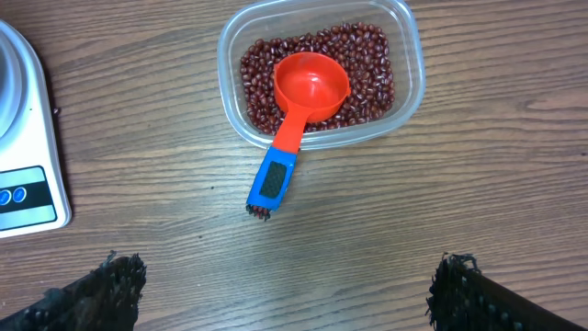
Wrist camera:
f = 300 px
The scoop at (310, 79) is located 21.5 centimetres from the end effector's fingertips.
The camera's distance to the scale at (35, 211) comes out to 28.4 centimetres.
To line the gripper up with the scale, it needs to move 24.8 centimetres left.
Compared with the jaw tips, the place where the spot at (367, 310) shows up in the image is lower.
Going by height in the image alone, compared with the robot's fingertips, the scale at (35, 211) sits higher.
